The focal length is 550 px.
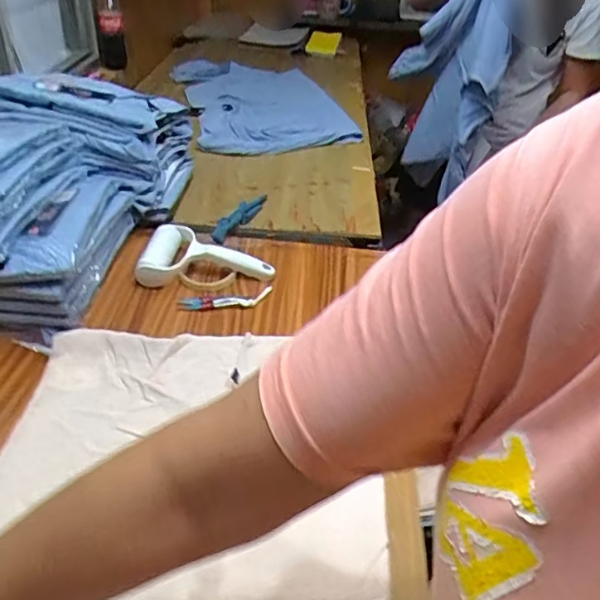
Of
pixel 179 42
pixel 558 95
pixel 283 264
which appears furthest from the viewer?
pixel 179 42

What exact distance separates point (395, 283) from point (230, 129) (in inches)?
40.76

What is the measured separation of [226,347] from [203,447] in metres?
0.424

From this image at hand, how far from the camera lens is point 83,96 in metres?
0.886

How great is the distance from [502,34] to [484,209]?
1.131 m

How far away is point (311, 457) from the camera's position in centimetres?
25.8

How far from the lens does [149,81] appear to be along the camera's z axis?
1.742 meters

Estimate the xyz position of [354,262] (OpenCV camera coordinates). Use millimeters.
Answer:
(87, -61, 889)

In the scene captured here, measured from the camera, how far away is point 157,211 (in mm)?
910

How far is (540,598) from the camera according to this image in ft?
0.679

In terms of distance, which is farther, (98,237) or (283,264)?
(283,264)

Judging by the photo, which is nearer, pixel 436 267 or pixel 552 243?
pixel 552 243

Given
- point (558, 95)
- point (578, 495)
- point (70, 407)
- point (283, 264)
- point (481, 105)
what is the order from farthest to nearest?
point (558, 95), point (481, 105), point (283, 264), point (70, 407), point (578, 495)

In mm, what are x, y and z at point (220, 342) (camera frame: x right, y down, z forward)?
(-103, 55, 713)

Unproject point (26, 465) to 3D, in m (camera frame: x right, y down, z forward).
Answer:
(-0.273, 0.165, 0.553)

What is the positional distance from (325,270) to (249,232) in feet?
0.517

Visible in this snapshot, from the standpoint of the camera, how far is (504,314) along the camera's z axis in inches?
8.55

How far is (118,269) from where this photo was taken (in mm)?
819

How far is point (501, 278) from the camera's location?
0.216 meters

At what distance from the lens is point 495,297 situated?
21.9 cm

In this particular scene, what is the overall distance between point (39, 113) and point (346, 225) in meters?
0.503

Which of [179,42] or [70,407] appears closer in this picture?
[70,407]

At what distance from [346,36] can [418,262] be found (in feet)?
6.669
